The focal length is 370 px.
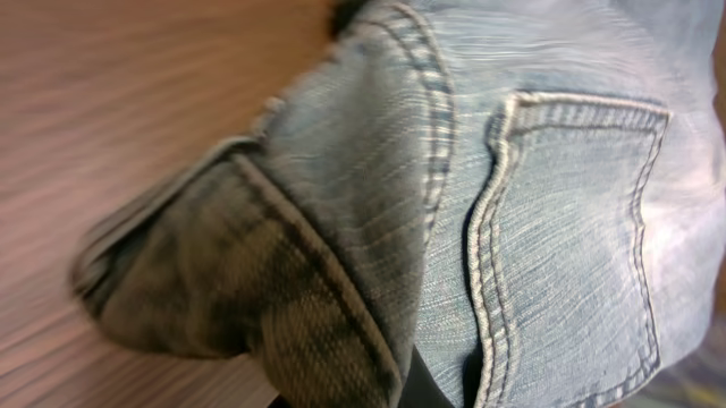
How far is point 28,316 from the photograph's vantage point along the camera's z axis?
17.7 centimetres

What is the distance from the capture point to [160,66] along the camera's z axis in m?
0.224

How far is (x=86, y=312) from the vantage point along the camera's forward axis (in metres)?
0.189

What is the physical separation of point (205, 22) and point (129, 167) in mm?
109

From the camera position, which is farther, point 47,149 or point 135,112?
point 135,112

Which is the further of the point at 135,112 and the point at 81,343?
the point at 135,112

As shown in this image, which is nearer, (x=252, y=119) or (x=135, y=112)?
(x=135, y=112)

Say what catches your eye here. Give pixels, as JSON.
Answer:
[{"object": "shorts", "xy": [545, 135]}, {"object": "back pocket", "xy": [567, 227]}]

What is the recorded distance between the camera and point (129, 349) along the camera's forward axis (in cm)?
19.6

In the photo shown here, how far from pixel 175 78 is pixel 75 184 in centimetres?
8.4

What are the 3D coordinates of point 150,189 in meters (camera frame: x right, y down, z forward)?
(-0.121, -0.007, 0.211)

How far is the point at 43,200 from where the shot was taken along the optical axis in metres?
0.186

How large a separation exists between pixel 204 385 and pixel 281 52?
22.5 cm

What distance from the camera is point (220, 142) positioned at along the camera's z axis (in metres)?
0.236

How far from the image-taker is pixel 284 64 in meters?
0.267

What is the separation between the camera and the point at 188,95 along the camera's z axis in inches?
9.06

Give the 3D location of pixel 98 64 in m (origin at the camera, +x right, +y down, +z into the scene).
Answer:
(-0.149, -0.079, 0.207)
